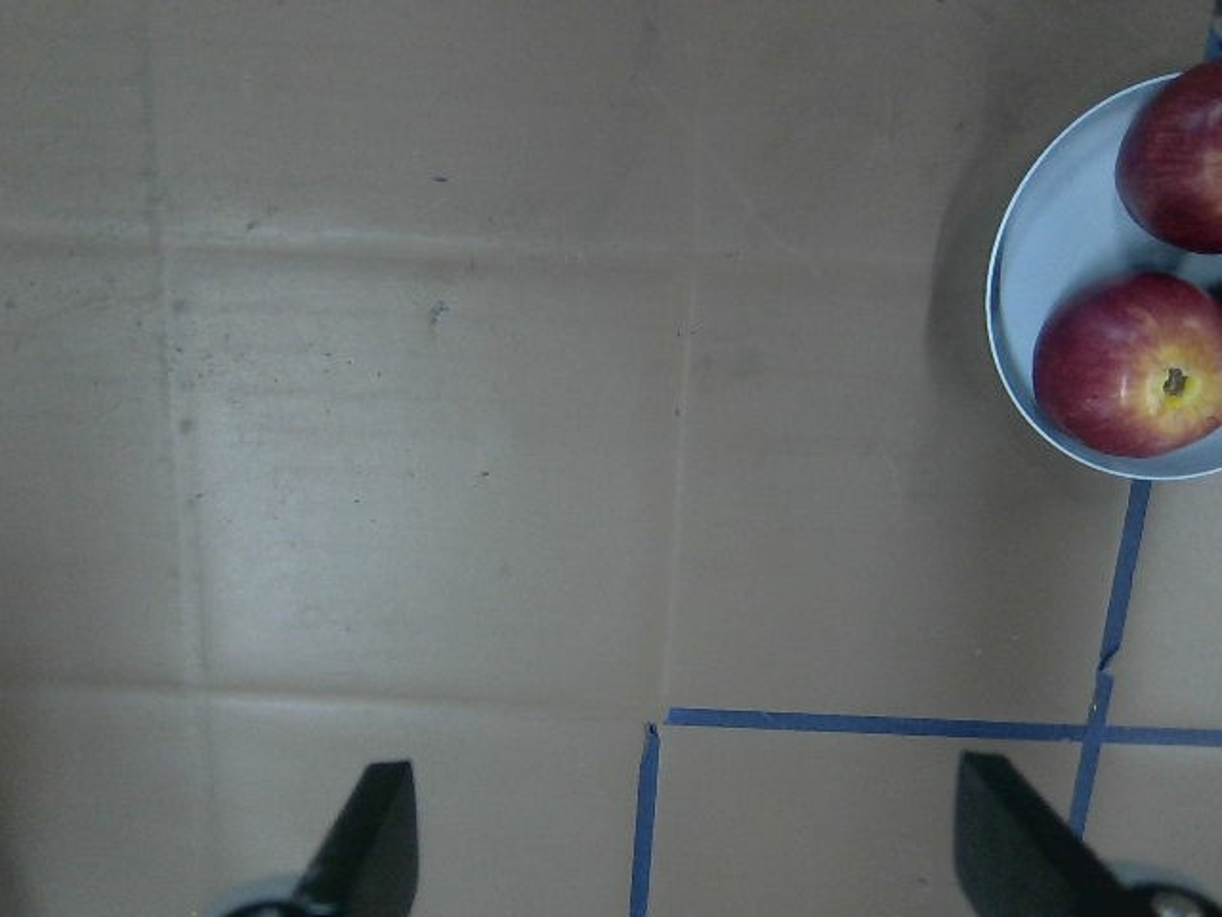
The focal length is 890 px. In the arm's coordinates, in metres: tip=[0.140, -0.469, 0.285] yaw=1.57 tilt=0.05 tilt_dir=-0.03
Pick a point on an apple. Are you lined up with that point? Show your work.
Apple: pixel (1127, 371)
Spot straight below the gripper: (644, 487)
Gap right in the image ≈ 0.195 m
Gap up in the image ≈ 0.057 m
Image right, in the arm's axes = (cos(yaw), sin(yaw)) = (cos(1.57), sin(1.57)) = (0.001, 1.000)
Image up, in the arm's axes = (-sin(yaw), cos(yaw)) = (-1.000, 0.001)
Move = gap right × image right + gap up × image up = 0.195 × (0.001, 1.000) + 0.057 × (-1.000, 0.001) = (-0.057, 0.195) m
New position = tip + move = (0.140, -0.469) + (-0.057, 0.195) = (0.083, -0.274) m
Distance to move = √((-0.057)² + 0.195²) = 0.203 m
Lined up (within 0.02 m)? 0.203 ≥ 0.02, so no
